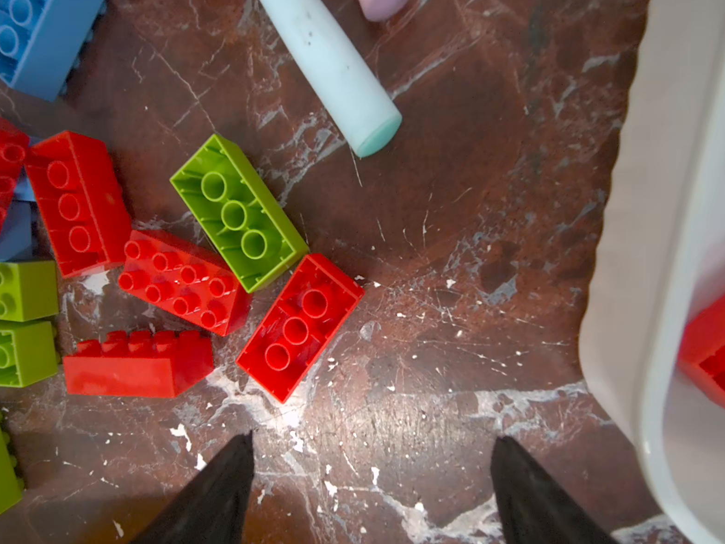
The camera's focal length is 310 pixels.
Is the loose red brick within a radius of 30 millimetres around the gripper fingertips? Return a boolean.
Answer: false
